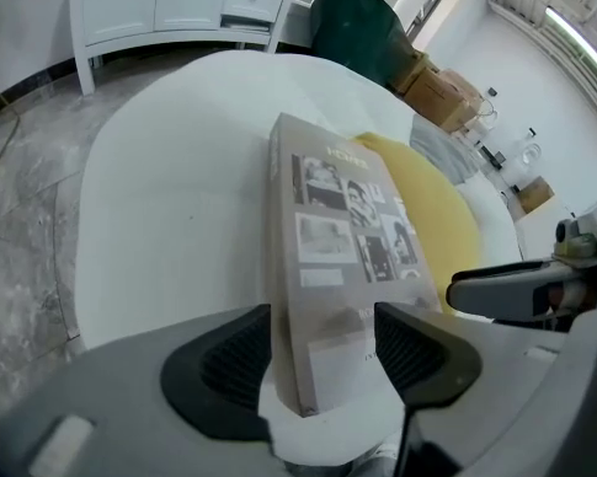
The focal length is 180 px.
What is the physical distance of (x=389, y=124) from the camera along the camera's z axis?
0.402 meters

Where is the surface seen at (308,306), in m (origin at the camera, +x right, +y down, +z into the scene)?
(0.005, 0.041, 0.110)

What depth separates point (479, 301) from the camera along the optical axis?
0.099 metres

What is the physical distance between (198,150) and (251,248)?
0.410 ft

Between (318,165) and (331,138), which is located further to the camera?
(331,138)

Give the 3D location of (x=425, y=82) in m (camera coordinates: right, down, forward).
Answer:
(1.268, -1.604, 1.263)

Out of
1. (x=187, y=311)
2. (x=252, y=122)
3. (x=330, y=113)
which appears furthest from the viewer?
(x=330, y=113)

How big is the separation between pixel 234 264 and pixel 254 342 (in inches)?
3.36

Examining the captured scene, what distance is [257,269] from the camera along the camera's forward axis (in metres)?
0.157

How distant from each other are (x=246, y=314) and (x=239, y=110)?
26.9 centimetres

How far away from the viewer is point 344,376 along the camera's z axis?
0.333 feet

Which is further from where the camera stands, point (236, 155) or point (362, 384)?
point (236, 155)

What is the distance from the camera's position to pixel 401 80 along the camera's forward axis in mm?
1349

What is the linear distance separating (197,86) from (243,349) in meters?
0.323

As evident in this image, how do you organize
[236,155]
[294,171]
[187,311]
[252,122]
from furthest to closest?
[252,122] > [236,155] > [294,171] > [187,311]

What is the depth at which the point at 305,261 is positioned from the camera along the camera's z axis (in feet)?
0.399

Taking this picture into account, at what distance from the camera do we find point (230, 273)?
5.88 inches

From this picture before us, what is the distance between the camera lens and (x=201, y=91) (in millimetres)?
209

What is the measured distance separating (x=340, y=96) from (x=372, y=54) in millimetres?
1096

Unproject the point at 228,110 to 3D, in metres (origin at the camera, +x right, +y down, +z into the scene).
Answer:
(-0.102, -0.175, 0.220)

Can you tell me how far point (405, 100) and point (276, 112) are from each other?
218.1cm

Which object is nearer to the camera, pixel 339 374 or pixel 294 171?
pixel 339 374

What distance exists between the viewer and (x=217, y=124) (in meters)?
0.203
